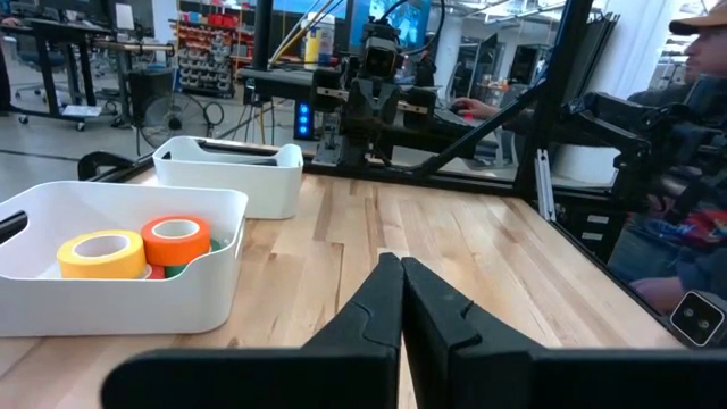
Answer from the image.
fingertips to the yellow roll at (x=102, y=255) along approach axis (inches): 7.0
distance, fingertips to the orange roll at (x=175, y=234) (inches): 12.6
L/R of the yellow roll at (x=102, y=255) w.r.t. gripper: left
